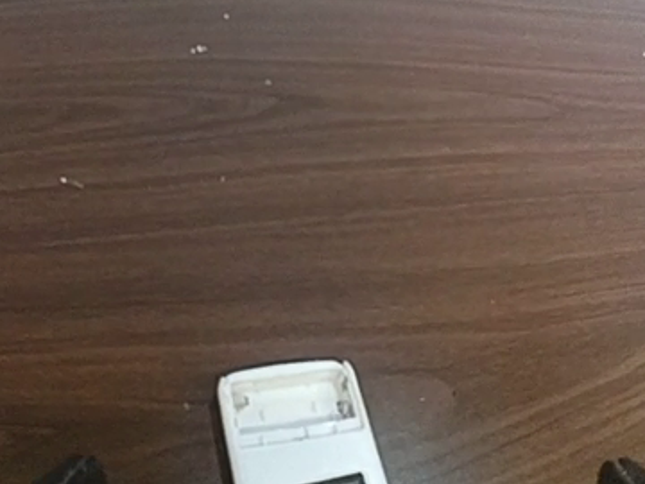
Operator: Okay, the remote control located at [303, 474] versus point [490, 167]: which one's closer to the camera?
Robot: The nearer one is the remote control located at [303, 474].
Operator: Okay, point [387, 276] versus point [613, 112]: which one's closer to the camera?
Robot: The nearer one is point [387, 276].
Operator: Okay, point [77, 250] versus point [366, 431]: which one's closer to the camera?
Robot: The nearer one is point [366, 431].
